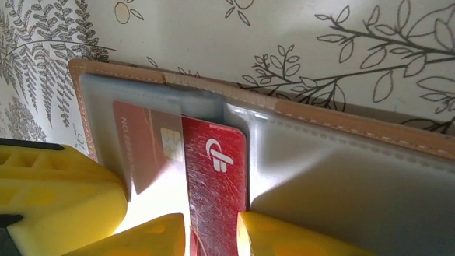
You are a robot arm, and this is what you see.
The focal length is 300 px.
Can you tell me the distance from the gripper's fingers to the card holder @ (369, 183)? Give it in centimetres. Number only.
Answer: 4.8
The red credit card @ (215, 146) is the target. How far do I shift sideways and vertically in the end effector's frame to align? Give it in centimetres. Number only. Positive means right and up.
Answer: 0.1, 2.5
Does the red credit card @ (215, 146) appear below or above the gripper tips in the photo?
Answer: above
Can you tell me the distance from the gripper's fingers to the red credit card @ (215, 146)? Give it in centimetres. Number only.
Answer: 2.6
